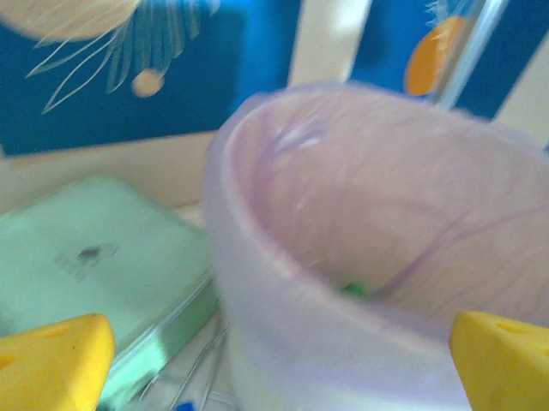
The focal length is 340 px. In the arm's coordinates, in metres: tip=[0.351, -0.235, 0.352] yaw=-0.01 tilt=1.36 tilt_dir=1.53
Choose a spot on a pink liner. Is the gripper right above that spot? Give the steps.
Pink liner: at (369, 197)
Spot straight below the gripper: below the image
Error right in the image ≈ 0.120 m
Error up in the image ≈ 0.247 m
Image right, in the arm's axes = (cos(yaw), sin(yaw)) = (cos(-0.01), sin(-0.01)) = (1.000, -0.010)
Image up, in the arm's axes = (-sin(yaw), cos(yaw)) = (0.010, 1.000)
Move = error right × image right + error up × image up = 0.120 × (1.000, -0.010) + 0.247 × (0.010, 1.000) = (0.122, 0.246) m
Goal = tip + move = (0.351, -0.235) + (0.122, 0.246) = (0.473, 0.011) m
Length of the move = √(0.122² + 0.246²) = 0.275 m
Lined up (within 0.02 m)? 0.275 ≥ 0.02, so no
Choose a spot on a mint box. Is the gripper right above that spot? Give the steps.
Mint box: at (78, 258)
Spot straight below the gripper: below the image
Error right in the image ≈ -0.196 m
Error up in the image ≈ 0.210 m
Image right, in the arm's axes = (cos(yaw), sin(yaw)) = (cos(-0.01), sin(-0.01)) = (1.000, -0.010)
Image up, in the arm's axes = (-sin(yaw), cos(yaw)) = (0.010, 1.000)
Move = error right × image right + error up × image up = -0.196 × (1.000, -0.010) + 0.210 × (0.010, 1.000) = (-0.194, 0.212) m
Goal = tip + move = (0.351, -0.235) + (-0.194, 0.212) = (0.157, -0.023) m
Length of the move = √((-0.194)² + 0.212²) = 0.287 m
Lined up (within 0.02 m)? 0.287 ≥ 0.02, so no
